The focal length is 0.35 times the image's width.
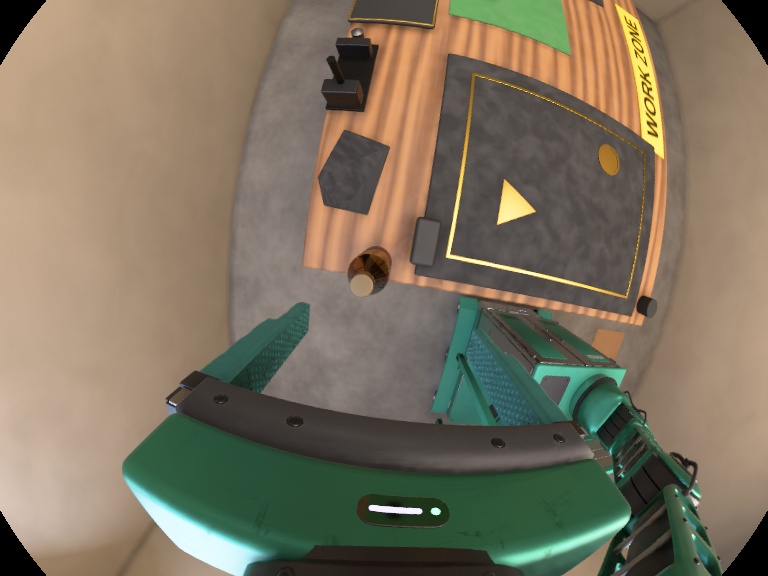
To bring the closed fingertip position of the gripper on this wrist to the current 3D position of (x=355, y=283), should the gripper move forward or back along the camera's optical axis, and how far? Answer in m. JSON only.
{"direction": "forward", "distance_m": 0.142}

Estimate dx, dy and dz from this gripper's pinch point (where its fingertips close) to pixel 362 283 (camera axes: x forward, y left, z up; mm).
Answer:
(142, 33, 40)

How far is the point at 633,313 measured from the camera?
22.48 inches

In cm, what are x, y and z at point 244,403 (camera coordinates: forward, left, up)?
(6.5, 4.1, -3.4)

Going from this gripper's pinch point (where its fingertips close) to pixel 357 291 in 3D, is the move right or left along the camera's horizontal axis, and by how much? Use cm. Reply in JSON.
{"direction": "left", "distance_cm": 4.0}

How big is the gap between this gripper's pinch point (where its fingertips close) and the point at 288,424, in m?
0.15

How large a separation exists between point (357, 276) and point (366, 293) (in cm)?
2.5

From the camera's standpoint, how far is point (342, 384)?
4.967 ft

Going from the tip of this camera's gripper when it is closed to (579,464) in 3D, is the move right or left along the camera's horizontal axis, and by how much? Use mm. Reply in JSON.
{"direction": "right", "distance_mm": 52}

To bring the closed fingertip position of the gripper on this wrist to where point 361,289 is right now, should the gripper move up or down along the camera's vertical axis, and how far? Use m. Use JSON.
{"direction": "up", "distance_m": 0.032}

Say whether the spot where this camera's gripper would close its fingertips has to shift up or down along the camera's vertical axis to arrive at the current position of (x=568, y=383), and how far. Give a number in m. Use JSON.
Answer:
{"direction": "down", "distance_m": 0.238}

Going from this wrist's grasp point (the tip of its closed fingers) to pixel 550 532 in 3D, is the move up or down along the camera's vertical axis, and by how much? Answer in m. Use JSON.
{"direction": "down", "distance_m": 0.019}

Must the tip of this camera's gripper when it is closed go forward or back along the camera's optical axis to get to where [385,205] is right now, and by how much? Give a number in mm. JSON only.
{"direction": "forward", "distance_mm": 347}

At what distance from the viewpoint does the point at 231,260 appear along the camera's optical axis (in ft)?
4.51

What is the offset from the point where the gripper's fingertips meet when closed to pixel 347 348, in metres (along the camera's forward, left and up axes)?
(1.250, 0.208, -0.303)

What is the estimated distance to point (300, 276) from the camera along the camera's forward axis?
1.38 metres

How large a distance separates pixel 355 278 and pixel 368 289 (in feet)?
0.07

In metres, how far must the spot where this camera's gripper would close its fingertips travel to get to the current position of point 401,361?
1.31

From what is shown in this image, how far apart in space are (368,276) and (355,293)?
0.094ft

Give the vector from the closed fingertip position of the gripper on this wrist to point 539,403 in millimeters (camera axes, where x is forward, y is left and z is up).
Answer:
(-103, -68, -20)
